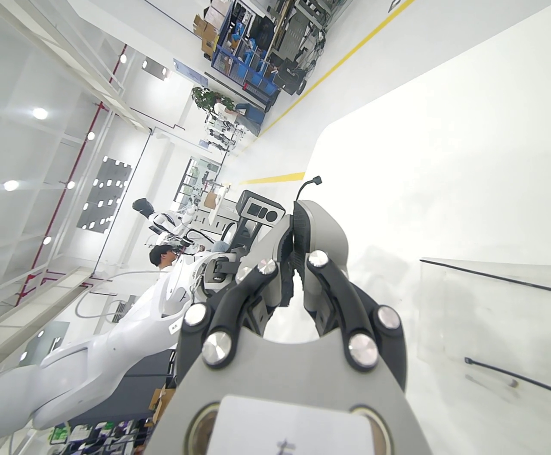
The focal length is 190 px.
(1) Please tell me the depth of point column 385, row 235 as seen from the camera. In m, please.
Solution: 0.285 m
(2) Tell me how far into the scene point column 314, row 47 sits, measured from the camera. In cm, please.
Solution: 322.2 cm
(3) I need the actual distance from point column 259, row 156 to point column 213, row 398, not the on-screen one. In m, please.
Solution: 4.424 m
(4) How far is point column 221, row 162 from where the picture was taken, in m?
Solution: 5.795 m
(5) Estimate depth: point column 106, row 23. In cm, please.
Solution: 346.4 cm
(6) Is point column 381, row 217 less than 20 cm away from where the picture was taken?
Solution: No
